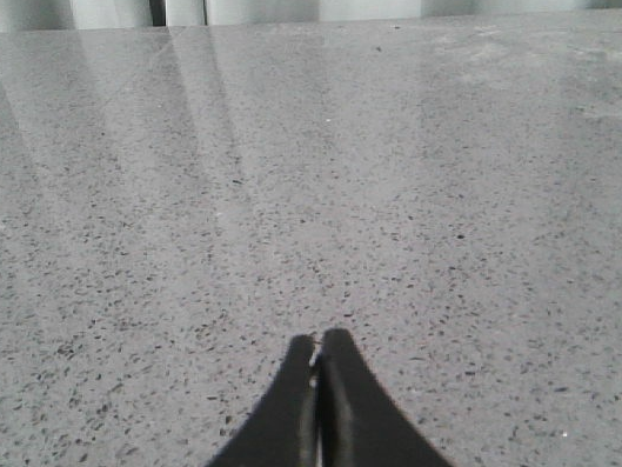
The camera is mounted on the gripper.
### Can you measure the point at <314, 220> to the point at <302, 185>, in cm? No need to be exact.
About 4 centimeters, straight-line.

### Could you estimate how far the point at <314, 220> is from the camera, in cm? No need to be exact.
It's about 29 centimeters away.

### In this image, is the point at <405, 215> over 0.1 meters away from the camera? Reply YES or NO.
YES

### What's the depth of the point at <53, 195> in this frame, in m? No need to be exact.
The camera is 0.32 meters from the point at <53, 195>.

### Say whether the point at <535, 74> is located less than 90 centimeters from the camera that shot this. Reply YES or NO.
YES

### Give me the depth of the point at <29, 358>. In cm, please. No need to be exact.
About 22 centimeters from the camera.

